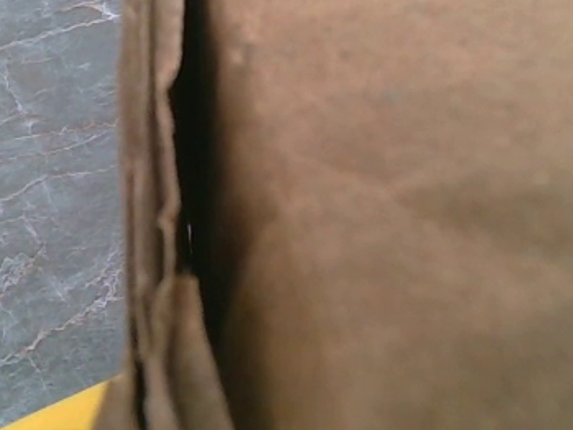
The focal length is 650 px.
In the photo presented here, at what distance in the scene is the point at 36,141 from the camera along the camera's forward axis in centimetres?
20.5

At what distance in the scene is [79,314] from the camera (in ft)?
0.61

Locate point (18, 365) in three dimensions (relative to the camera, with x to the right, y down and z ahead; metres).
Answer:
(-0.075, 0.042, 0.177)

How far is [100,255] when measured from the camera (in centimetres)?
19.3

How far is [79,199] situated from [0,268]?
0.03 m

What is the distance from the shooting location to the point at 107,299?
7.40 inches

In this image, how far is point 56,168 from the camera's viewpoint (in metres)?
0.20

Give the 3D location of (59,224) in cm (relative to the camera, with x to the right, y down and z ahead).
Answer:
(-7.1, 0.3, 19.5)

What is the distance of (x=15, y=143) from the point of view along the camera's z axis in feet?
0.67

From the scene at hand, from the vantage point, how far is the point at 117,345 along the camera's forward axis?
7.19 inches

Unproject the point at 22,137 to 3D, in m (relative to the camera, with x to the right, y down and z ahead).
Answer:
(-0.088, -0.026, 0.205)

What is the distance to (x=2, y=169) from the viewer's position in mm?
200

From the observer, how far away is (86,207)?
198mm
